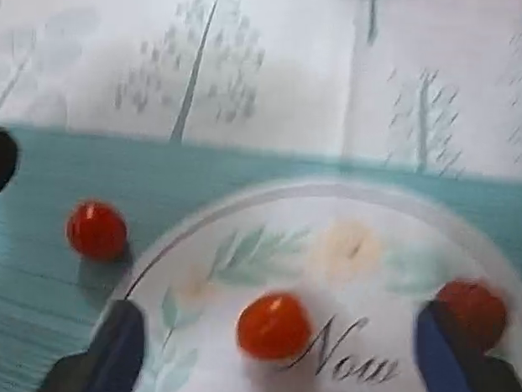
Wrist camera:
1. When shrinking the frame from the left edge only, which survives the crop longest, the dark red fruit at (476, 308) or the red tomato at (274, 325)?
The dark red fruit.
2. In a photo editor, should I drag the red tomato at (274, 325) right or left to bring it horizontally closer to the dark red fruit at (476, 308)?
Right.
